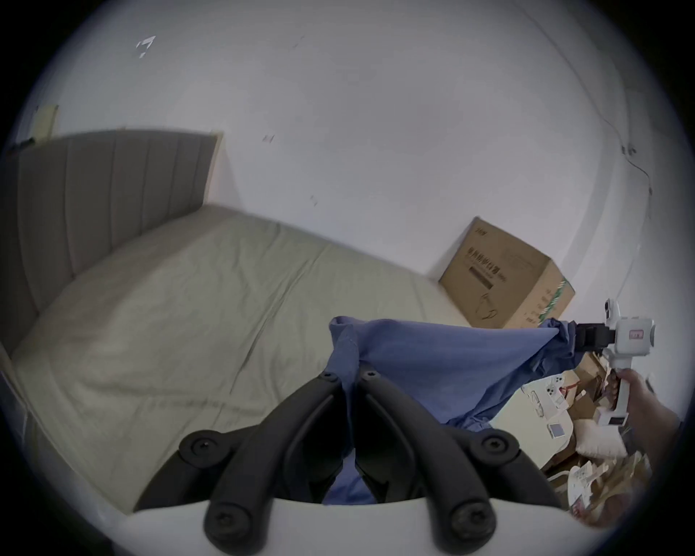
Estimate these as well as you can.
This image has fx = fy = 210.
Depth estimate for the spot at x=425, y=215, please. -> 42.6 in.
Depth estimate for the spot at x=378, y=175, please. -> 37.6 in.
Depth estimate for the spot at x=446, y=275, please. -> 49.0 in.
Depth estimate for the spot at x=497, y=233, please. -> 35.8 in.
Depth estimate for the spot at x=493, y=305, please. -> 32.7 in.
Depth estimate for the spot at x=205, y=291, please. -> 16.7 in.
